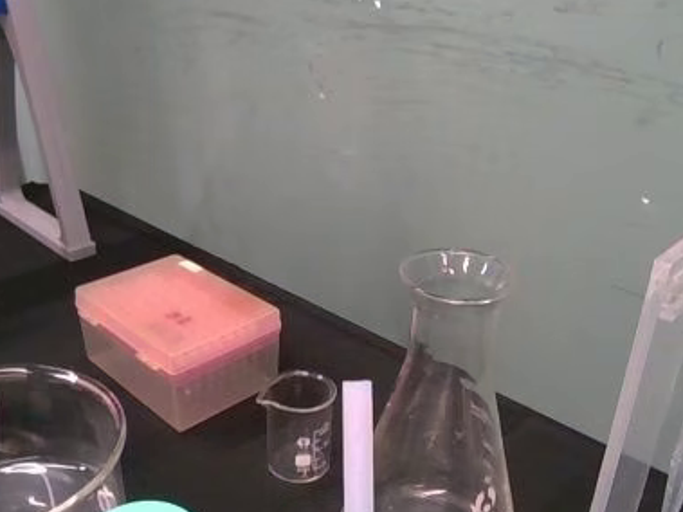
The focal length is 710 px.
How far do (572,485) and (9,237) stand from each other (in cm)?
55.1

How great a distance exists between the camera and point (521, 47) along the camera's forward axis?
26.27 inches

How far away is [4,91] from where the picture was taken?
64.0 cm

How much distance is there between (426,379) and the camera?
11.29 inches

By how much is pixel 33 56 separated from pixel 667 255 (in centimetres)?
53.6

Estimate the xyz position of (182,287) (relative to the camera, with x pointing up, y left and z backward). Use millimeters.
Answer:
(-21, 105, -464)

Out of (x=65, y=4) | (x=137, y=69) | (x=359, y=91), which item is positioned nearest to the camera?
(x=359, y=91)

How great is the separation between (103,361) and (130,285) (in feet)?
0.174

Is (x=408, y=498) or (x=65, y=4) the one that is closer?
(x=408, y=498)

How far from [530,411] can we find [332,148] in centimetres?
50.3

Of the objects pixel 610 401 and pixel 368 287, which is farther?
pixel 368 287

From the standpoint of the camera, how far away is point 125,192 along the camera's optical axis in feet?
4.202

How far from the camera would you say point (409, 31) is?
747 mm

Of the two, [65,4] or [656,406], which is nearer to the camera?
[656,406]

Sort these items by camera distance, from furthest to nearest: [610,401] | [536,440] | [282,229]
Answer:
[282,229] → [610,401] → [536,440]

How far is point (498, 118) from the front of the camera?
70.5cm

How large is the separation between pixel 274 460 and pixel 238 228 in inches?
27.95

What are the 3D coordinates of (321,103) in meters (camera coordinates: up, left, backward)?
(0.183, 0.025, -0.866)

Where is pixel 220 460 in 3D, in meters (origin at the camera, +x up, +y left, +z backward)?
(-0.116, 0.068, -0.394)

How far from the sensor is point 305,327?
21.24 inches

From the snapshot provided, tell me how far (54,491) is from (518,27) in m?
0.568

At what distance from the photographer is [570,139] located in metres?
0.661

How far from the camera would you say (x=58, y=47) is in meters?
1.288
